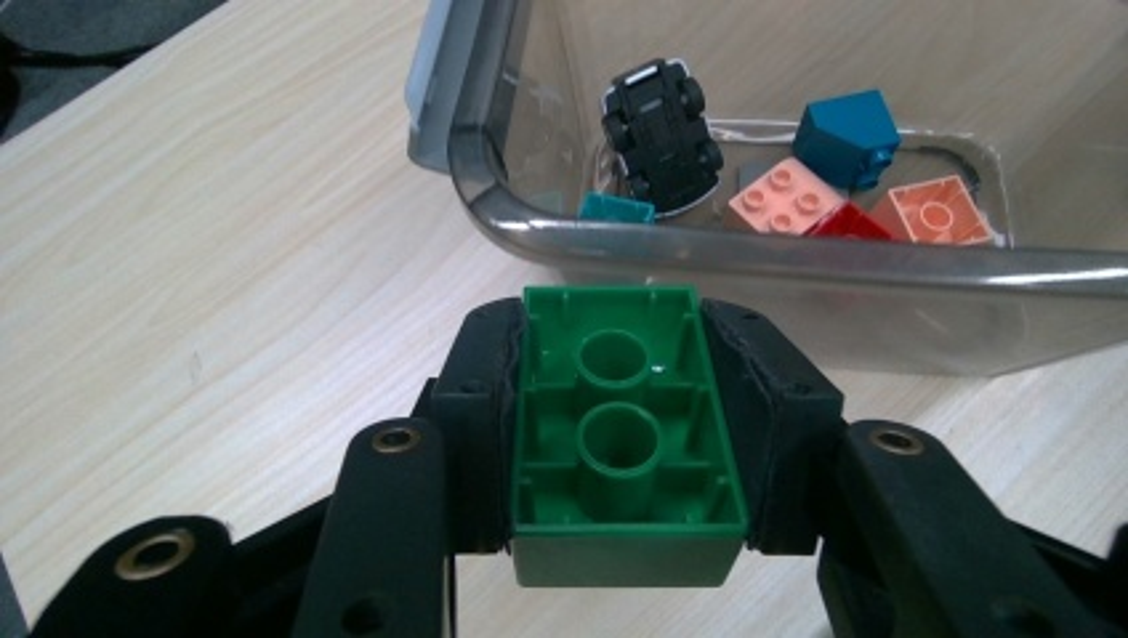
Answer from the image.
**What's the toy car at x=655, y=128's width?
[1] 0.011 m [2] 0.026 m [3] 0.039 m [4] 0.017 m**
3

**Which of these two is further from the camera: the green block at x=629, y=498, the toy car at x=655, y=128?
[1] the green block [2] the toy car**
2

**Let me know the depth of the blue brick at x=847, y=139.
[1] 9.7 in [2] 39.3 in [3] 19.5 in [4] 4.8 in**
1

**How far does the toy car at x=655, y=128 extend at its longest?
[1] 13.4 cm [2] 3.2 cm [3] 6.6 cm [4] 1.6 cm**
3

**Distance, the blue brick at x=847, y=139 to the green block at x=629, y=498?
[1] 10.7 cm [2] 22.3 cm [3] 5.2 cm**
2

